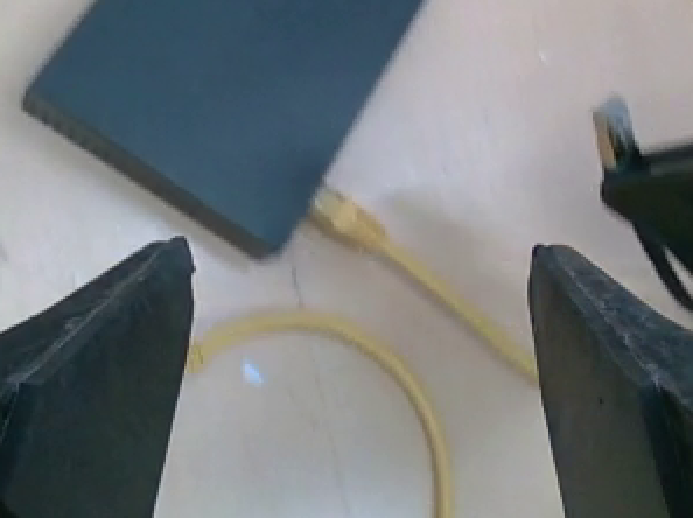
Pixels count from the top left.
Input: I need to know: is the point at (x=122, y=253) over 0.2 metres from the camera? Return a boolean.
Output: True
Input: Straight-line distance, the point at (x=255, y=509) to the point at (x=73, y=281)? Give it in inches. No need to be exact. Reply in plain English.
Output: From the point at (x=255, y=509) to the point at (x=73, y=281) it is 4 inches.
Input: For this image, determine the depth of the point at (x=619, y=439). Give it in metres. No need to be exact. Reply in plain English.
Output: The point at (x=619, y=439) is at a depth of 0.10 metres.
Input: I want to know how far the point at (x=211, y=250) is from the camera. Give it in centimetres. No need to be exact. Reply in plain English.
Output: The point at (x=211, y=250) is at a depth of 33 centimetres.
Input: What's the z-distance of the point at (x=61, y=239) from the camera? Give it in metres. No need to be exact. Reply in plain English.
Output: Relative to the camera, the point at (x=61, y=239) sits at a depth of 0.31 metres.
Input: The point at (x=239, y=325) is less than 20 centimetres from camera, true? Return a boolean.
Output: False
